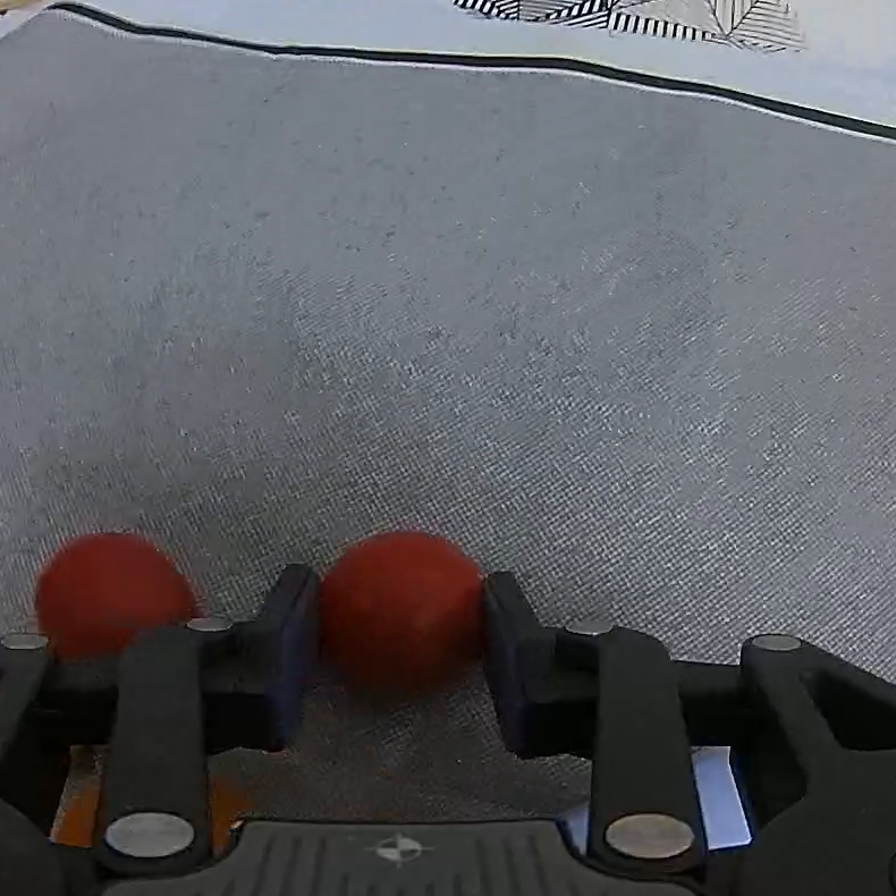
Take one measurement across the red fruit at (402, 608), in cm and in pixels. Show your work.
Real size: about 2.8 cm
Endpoints: (402, 531), (402, 696)
Size in the image = 696 - 531 = 165 px
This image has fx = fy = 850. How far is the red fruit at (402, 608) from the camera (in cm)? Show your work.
Depth = focal length * real size / size in the image = 850 * 2.8 / 165 = 14.4 cm
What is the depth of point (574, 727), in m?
0.096
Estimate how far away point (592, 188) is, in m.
0.225
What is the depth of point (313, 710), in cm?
16.0
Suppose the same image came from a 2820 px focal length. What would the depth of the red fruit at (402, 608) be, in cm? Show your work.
Depth = focal length * real size / size in the image = 2820 * 2.8 / 165 = 47.9 cm
